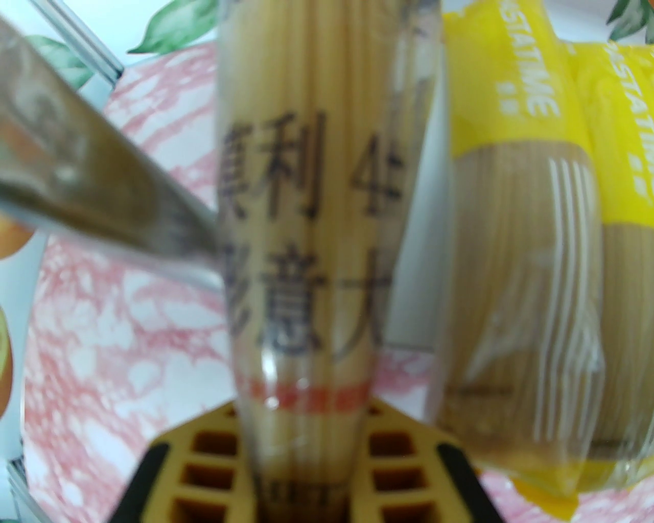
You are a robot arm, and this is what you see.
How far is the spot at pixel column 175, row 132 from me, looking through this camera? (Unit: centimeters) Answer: 32.8 cm
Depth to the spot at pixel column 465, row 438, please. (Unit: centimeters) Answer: 9.3 cm
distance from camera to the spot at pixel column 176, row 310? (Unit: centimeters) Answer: 25.6 cm
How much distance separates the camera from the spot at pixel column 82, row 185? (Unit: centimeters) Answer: 6.4 cm
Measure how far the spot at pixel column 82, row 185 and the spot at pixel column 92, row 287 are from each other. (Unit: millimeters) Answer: 293 mm
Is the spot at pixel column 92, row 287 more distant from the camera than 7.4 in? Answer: yes
